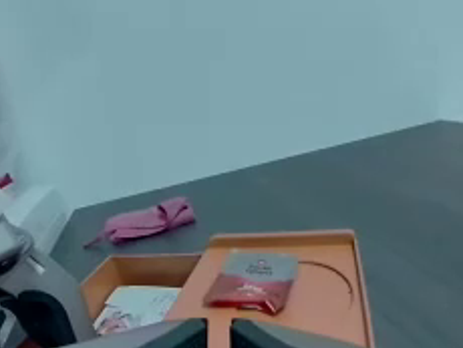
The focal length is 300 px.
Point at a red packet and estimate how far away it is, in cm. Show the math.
Pixel: (250, 282)
Endpoints: (217, 276), (291, 286)
Apparent size = √((291 - 217)² + (286 - 276)²) = 75 px
True size ≈ 5.7 cm
Depth = focal length × true size / apparent size = 300 × 5.7 / 75 = 22.8 cm
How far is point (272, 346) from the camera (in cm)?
8.3
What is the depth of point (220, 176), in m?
0.745
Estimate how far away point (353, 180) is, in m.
0.559
